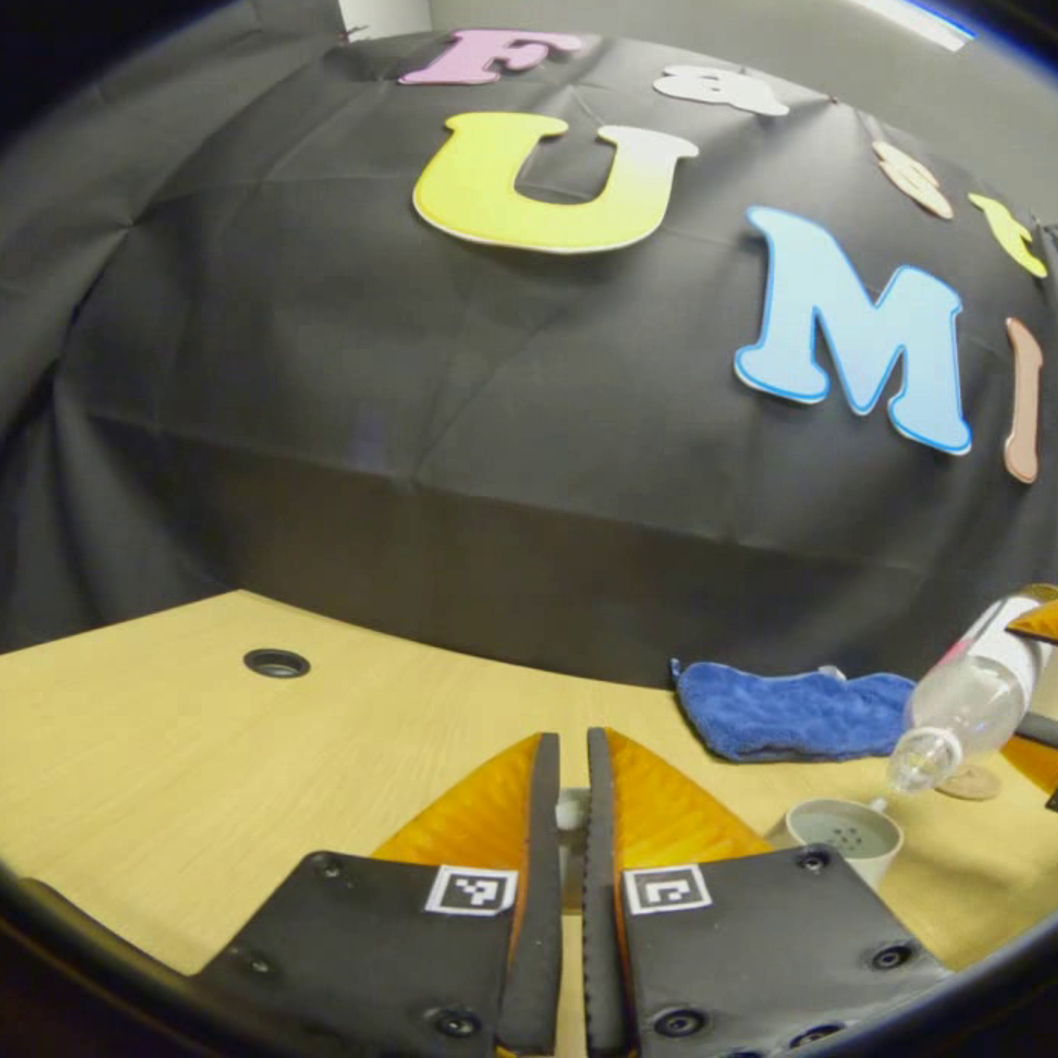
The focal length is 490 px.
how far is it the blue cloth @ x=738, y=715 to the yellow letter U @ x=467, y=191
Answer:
71.7 cm
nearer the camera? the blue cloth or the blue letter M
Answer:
the blue cloth
